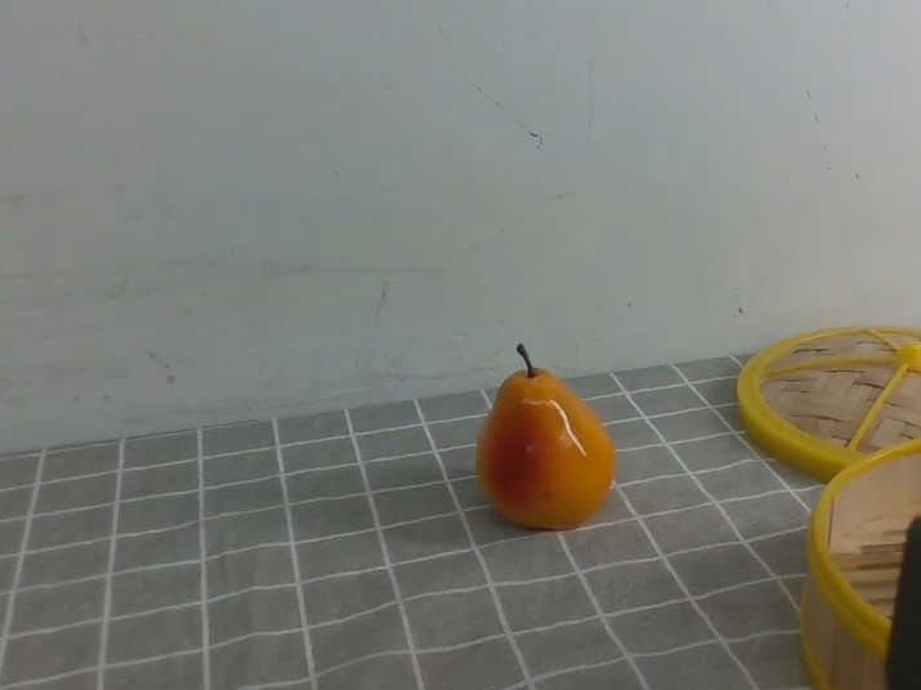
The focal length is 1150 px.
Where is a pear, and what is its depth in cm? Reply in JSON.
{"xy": [544, 458], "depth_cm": 61.2}
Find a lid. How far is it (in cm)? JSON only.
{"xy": [908, 399], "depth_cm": 74.1}
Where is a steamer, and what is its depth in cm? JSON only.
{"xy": [842, 653], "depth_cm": 47.6}
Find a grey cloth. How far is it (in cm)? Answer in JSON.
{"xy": [218, 603], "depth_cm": 59.2}
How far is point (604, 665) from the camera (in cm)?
54.5
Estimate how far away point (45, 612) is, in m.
0.589
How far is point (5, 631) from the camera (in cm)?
57.4
